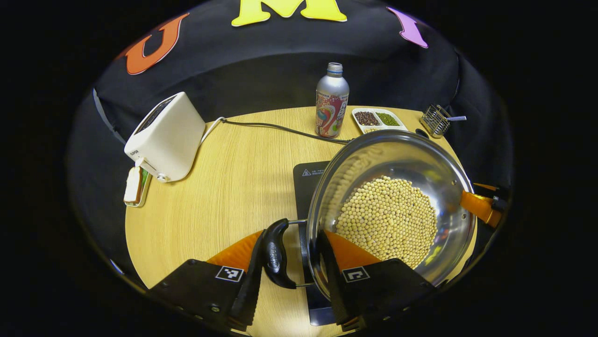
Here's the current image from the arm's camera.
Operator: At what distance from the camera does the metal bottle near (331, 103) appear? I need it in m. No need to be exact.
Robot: It's 0.23m away.
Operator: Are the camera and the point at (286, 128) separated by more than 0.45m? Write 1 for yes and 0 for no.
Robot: 0
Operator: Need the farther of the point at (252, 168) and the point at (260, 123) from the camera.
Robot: The point at (260, 123) is deeper.
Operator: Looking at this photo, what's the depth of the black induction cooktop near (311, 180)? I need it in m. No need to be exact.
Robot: Approximately 0.25m.
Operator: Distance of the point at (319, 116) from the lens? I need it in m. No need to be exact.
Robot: Around 0.27m.
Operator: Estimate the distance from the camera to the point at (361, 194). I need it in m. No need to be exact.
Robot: Looks like 0.19m.
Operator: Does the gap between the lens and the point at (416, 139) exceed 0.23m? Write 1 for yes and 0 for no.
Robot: 0
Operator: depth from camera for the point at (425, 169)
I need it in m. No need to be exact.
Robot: That's 0.18m.
